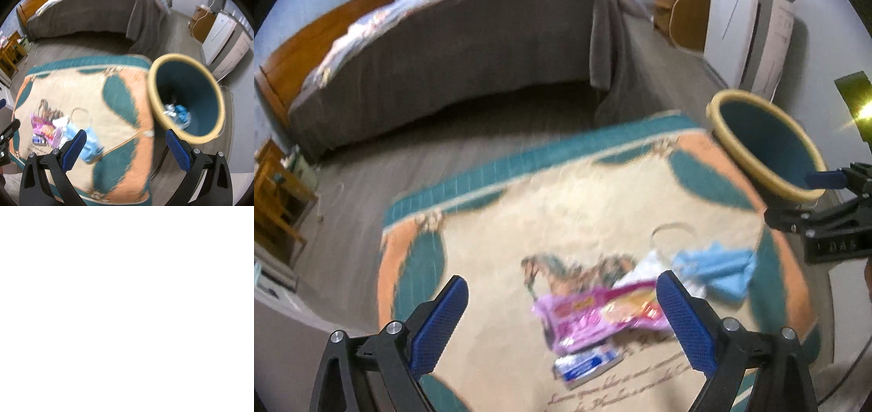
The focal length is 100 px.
Question: How far does the spot at pixel [111, 138] lie from the point of view of this shot?
a) 67 centimeters b) 28 centimeters c) 44 centimeters d) 18 centimeters
Answer: d

Question: Depth to the mask at [90, 146], please.
a) 15 centimeters b) 8 centimeters c) 4 centimeters
Answer: a

Question: Need to know the nearer one: the bin at [186, 98] or the spot at pixel [168, 47].
a) the spot at pixel [168, 47] b) the bin at [186, 98]
Answer: b

Question: Which one is farther, camera-wise: the spot at pixel [114, 78] or the spot at pixel [134, 116]?
a) the spot at pixel [114, 78] b) the spot at pixel [134, 116]
Answer: a

Question: So how far away from us is the spot at pixel [99, 62] in this picture?
a) 16 centimeters b) 25 centimeters c) 40 centimeters
Answer: b

